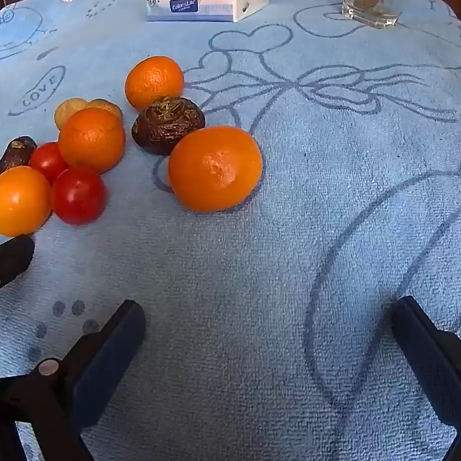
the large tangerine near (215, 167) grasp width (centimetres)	4.1
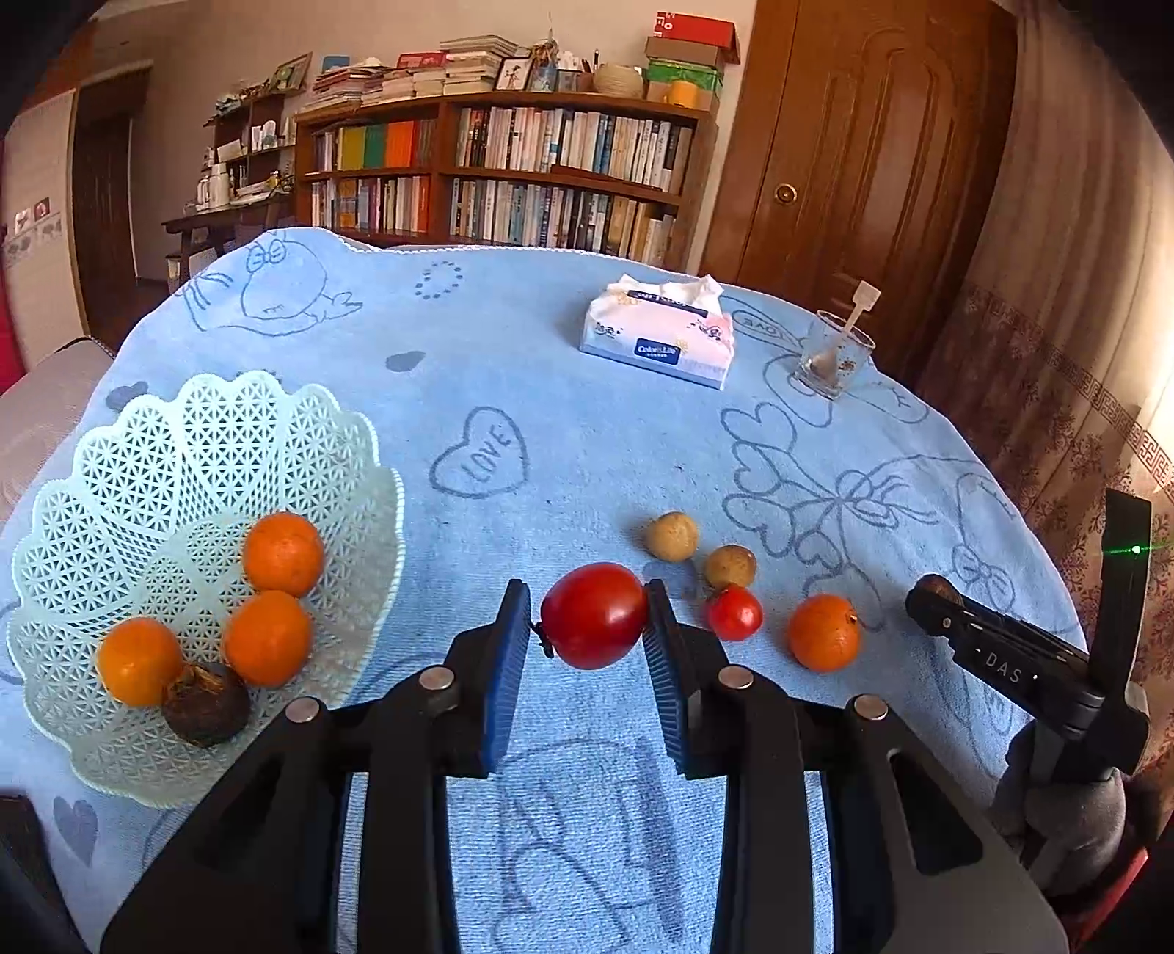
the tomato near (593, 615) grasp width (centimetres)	2.9
